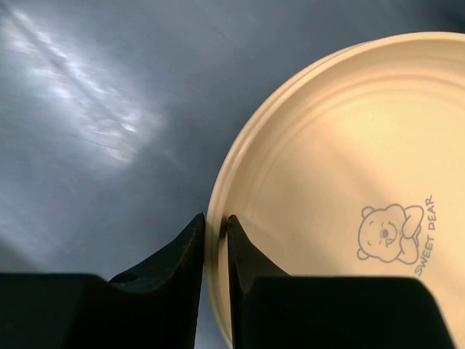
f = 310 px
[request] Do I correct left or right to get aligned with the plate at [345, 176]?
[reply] Right
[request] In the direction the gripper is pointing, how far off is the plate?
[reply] 20 millimetres
